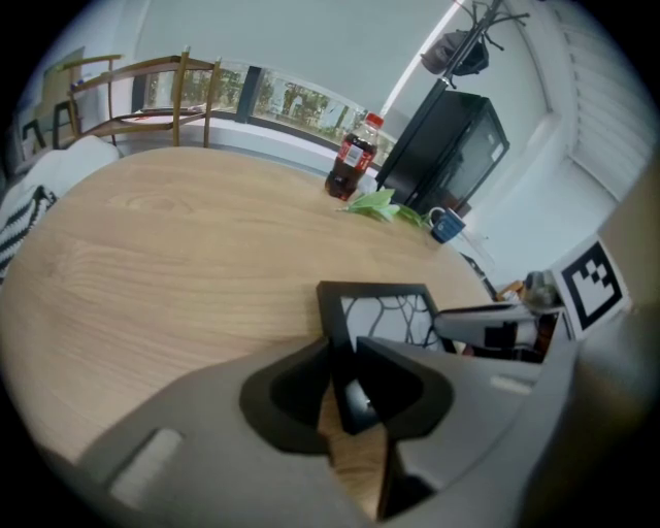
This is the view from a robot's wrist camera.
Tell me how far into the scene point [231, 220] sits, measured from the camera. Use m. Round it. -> 0.14 m
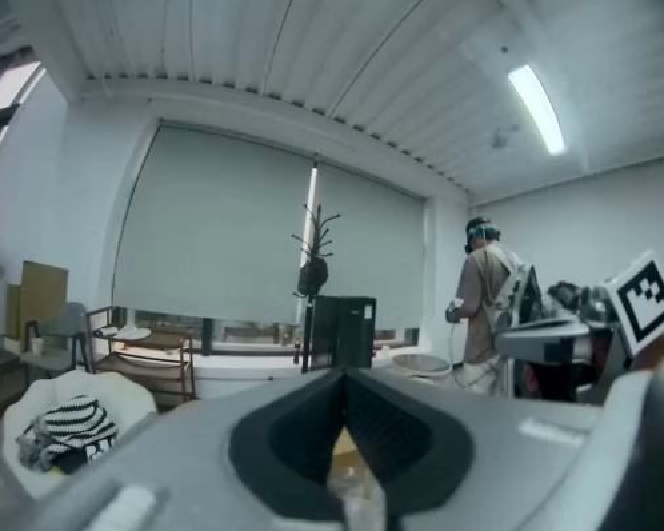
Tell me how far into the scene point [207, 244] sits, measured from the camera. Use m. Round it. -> 1.49 m
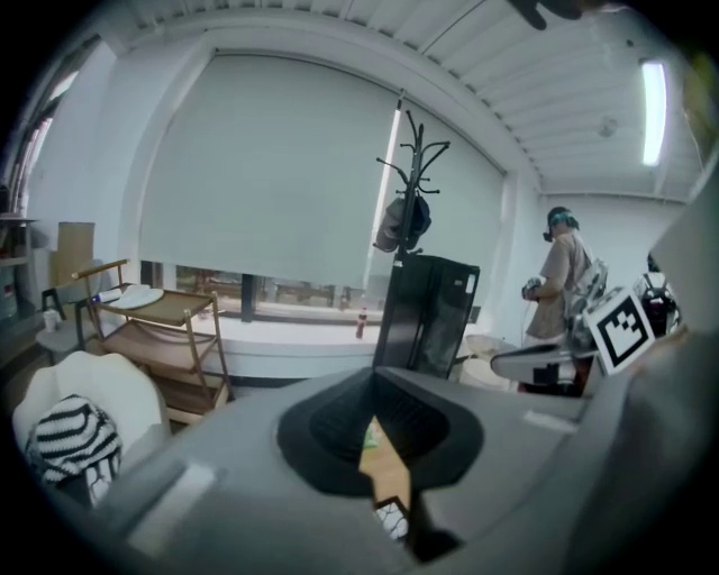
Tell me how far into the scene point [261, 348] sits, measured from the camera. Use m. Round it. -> 0.84 m
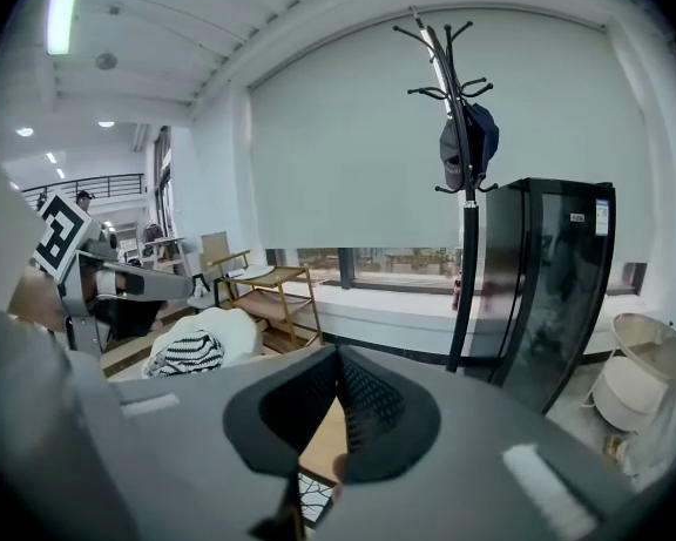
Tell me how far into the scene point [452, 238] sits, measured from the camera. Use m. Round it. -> 0.88 m
